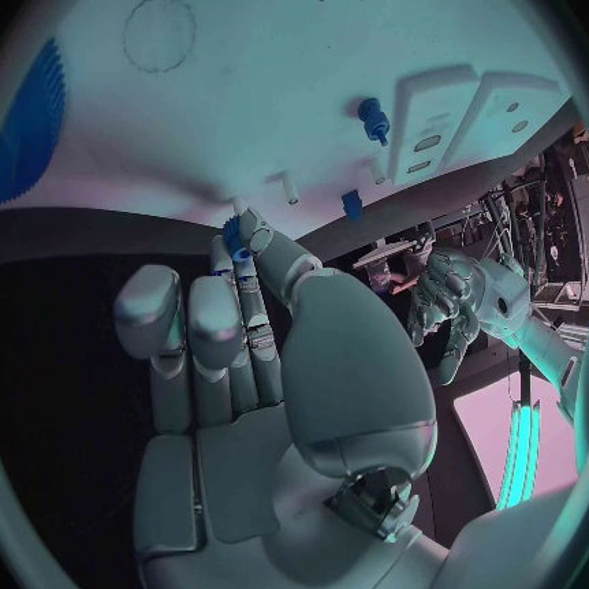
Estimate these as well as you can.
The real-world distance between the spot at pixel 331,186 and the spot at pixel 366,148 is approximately 5 cm.
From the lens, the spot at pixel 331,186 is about 16 cm away.
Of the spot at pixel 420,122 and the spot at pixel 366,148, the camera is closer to the spot at pixel 420,122.
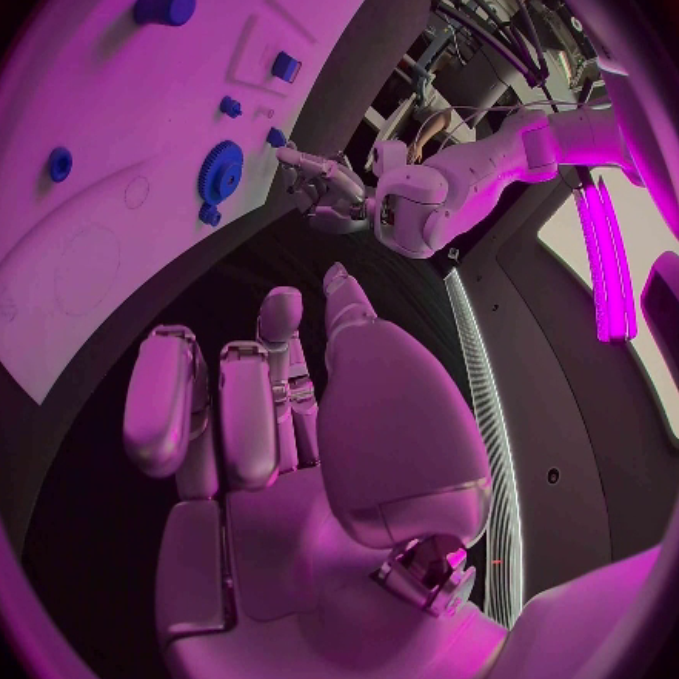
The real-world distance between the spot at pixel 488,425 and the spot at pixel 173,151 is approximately 180 cm.
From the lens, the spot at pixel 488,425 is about 126 cm away.
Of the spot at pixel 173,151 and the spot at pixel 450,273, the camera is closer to the spot at pixel 173,151.
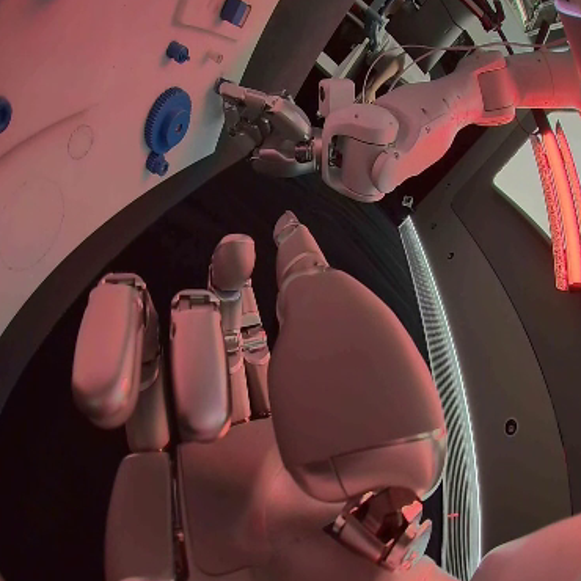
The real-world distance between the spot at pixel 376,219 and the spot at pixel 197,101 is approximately 238 cm.
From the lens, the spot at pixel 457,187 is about 209 cm away.
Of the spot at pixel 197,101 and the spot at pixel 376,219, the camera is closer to the spot at pixel 197,101.
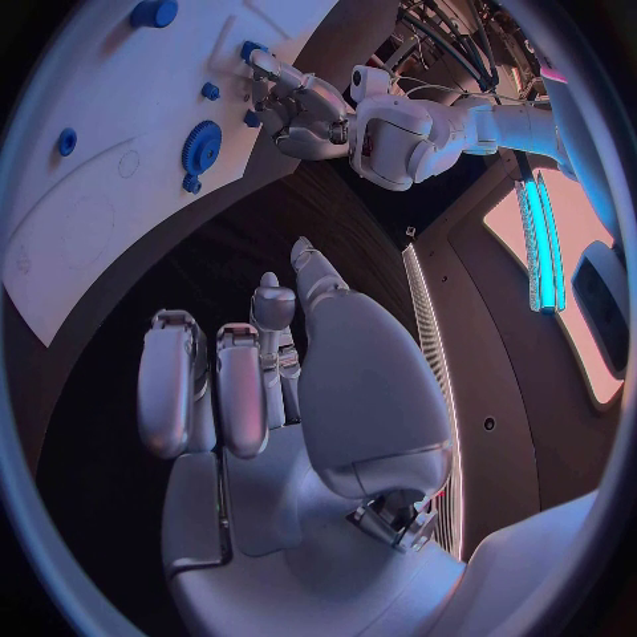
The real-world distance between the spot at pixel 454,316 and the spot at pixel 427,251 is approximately 118 cm.
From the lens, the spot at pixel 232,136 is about 20 cm away.
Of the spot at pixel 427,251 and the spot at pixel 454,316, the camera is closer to the spot at pixel 454,316.
